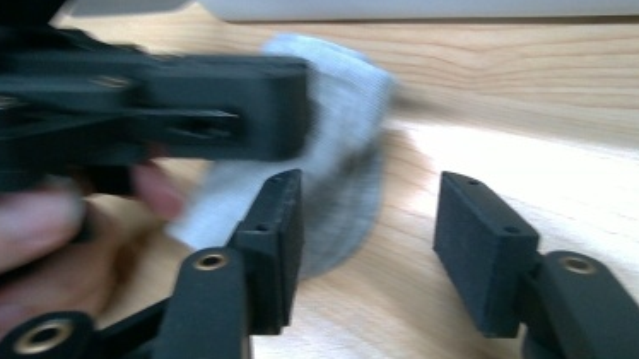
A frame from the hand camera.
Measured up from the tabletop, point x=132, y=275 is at 0.0 cm.
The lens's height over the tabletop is 11.0 cm.
